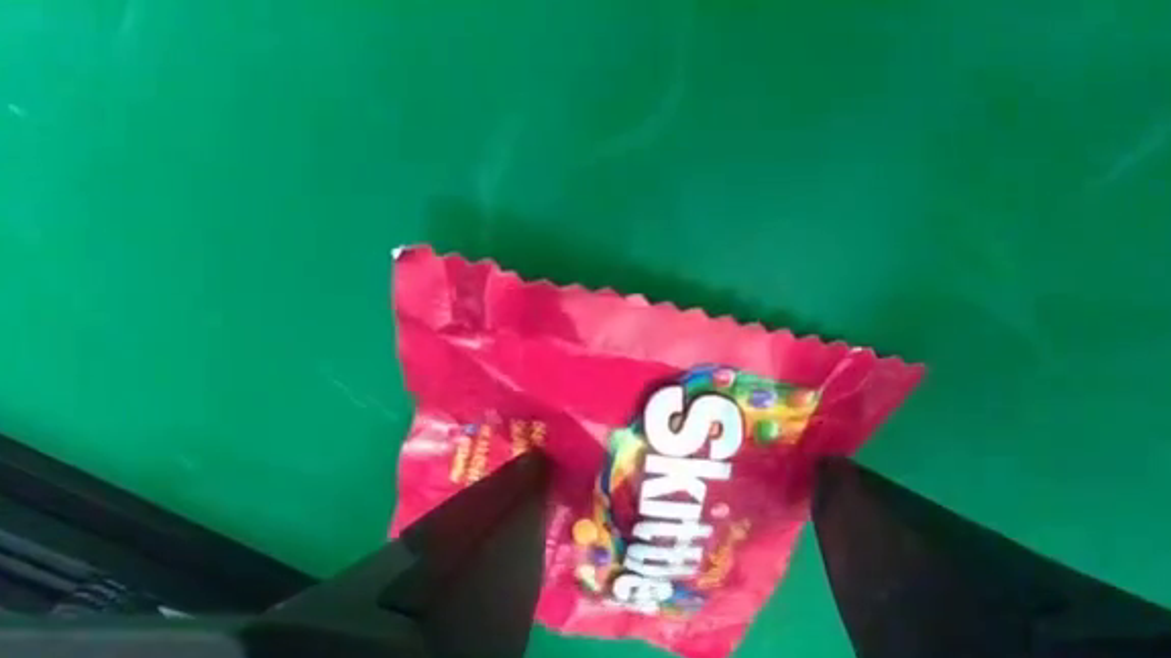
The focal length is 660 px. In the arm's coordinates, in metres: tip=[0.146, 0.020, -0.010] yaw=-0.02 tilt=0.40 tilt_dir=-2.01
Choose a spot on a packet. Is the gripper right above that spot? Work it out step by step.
Packet: at (683, 408)
Spot straight below the gripper: (692, 487)
Error right in the picture ≈ -0.001 m
Error up in the picture ≈ 0.021 m
Picture right, in the arm's axes = (cos(yaw), sin(yaw)) = (cos(-0.02), sin(-0.02)) = (1.000, -0.020)
Picture up, in the arm's axes = (-sin(yaw), cos(yaw)) = (0.020, 1.000)
Move = error right · picture right + error up · picture up = -0.001 · (1.000, -0.020) + 0.021 · (0.020, 1.000) = (-0.001, 0.021) m
Target = tip + move = (0.146, 0.020) + (-0.001, 0.021) = (0.145, 0.041) m
Distance to move = √((-0.001)² + 0.021²) = 0.021 m
Lined up (within 0.02 m)? 0.021 ≥ 0.02, so no
